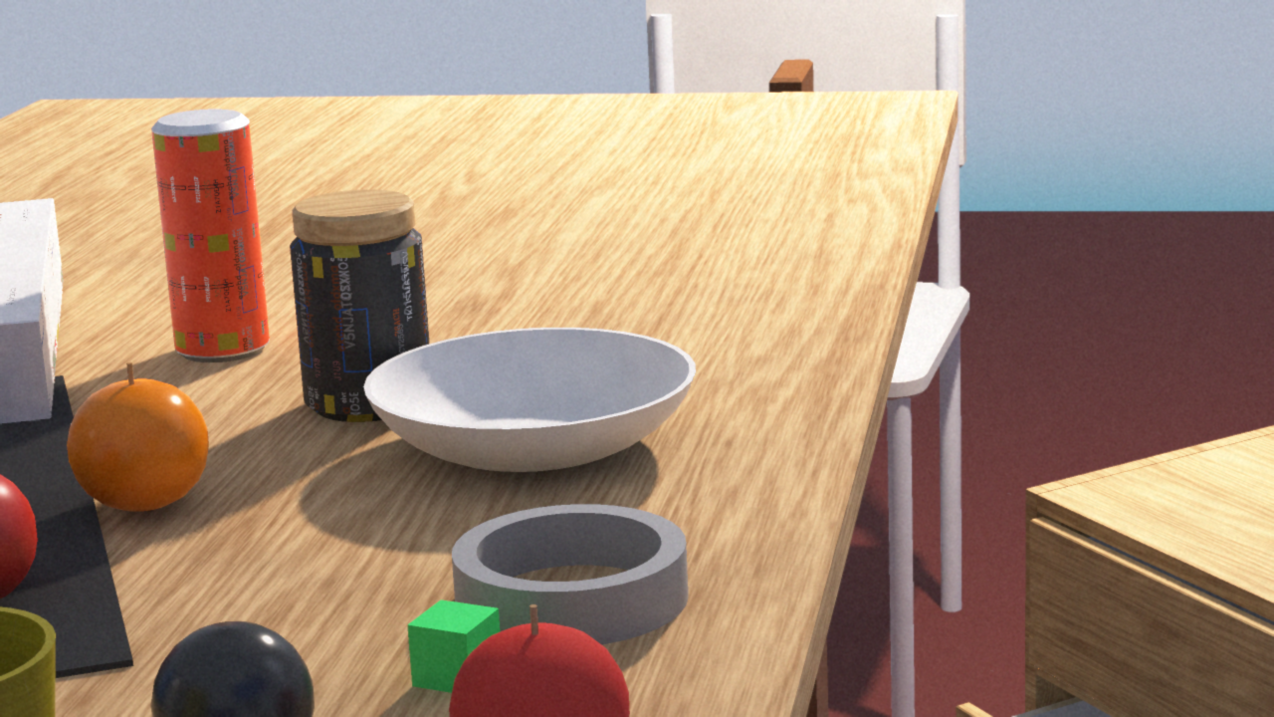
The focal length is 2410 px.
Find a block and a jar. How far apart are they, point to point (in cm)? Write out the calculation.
Block: pixel (447, 641), depth ≈ 90.6 cm
Jar: pixel (354, 294), depth ≈ 120.0 cm
Gap in the image plane ≈ 15.5 cm
Depth gap = 120.0 - 90.6 = 29.4 cm
Distance = sqrt(gap in the image plane^2 + depth gap^2) = sqrt(15.5^2 + 29.4^2) = 33.2 cm
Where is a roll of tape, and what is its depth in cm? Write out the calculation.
Pixel: (576, 545)
Edges: (453, 574), (687, 574)
Apparent size = 687 - 453 = 234 px
Actual size ≈ 9.4 cm
Depth = focal length * actual size / apparent size = 2410 * 9.4 / 234 = 96.8 cm
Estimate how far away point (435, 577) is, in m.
1.023
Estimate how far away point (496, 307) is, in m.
1.421
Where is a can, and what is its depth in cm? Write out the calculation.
Pixel: (211, 234)
Edges: (198, 109), (223, 361)
Apparent size = sqrt((223 - 198)^2 + (361 - 109)^2) = 253 px
Actual size ≈ 13.9 cm
Depth = focal length * actual size / apparent size = 2410 * 13.9 / 253 = 132.4 cm
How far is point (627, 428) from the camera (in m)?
1.112
